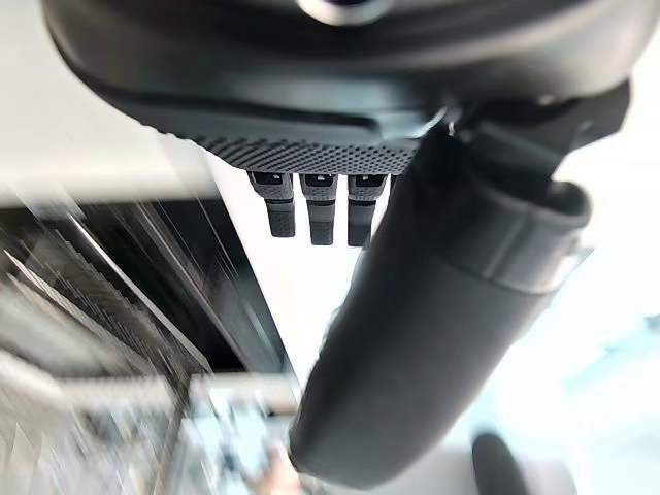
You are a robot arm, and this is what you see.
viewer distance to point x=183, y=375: 77.8 cm.
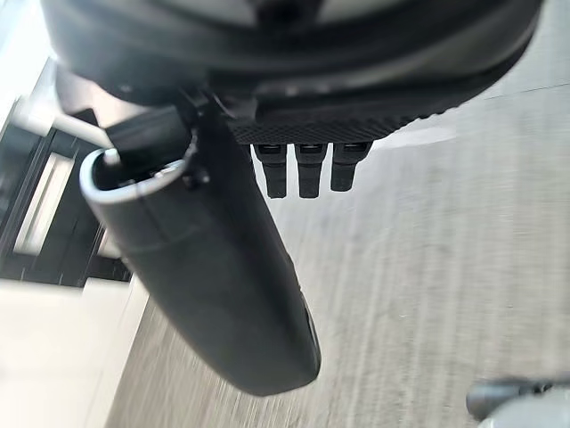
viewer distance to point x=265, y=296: 6.6 cm.
